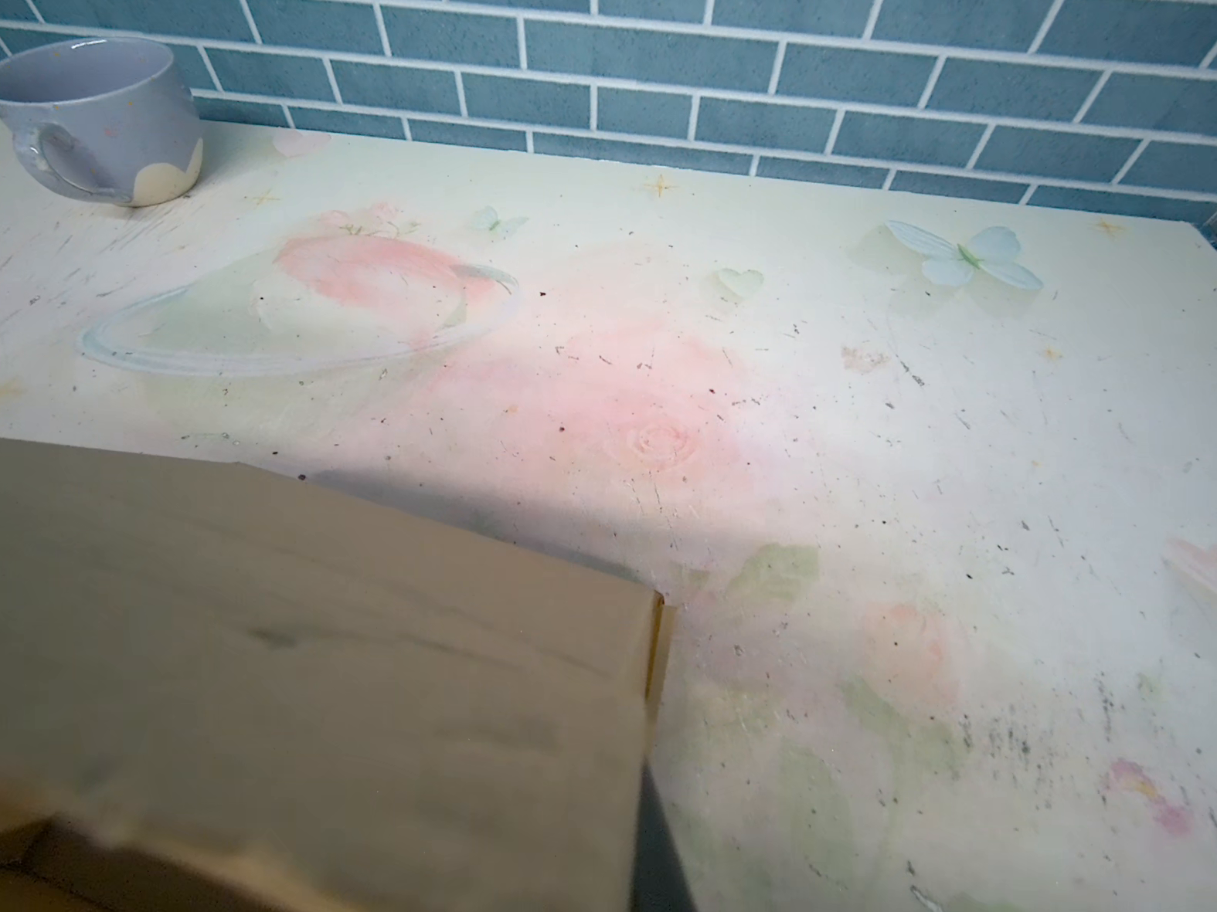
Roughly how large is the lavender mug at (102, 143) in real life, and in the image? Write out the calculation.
Actual size ≈ 12.9 cm
Edges: (65, 41), (125, 204)
Apparent size = √((125 − 65)² + (204 − 41)²) = 174 px
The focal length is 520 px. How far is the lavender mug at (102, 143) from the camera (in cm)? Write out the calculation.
Depth = focal length × actual size ÷ apparent size = 520 × 12.9 ÷ 174 = 38.6 cm
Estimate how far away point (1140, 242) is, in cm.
43.6
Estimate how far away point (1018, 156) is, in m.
0.464
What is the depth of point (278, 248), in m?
0.397
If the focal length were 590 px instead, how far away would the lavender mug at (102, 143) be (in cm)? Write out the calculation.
Depth = focal length × actual size ÷ apparent size = 590 × 12.9 ÷ 174 = 43.7 cm
